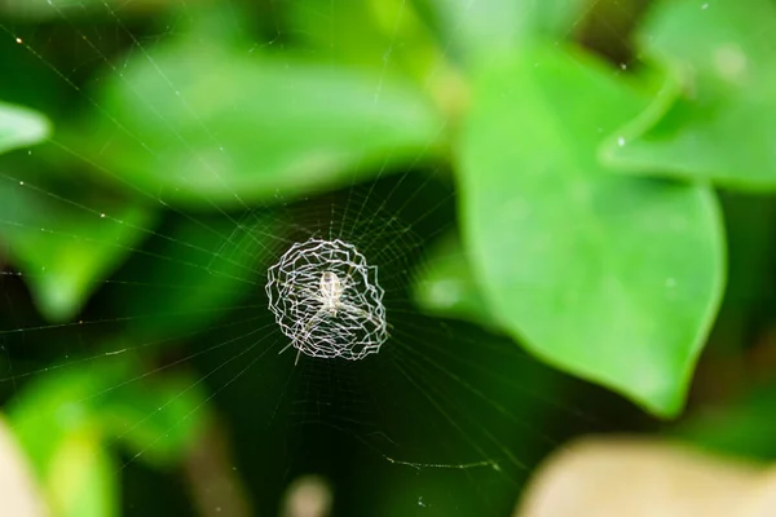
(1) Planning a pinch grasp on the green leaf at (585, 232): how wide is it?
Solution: 4.4cm.
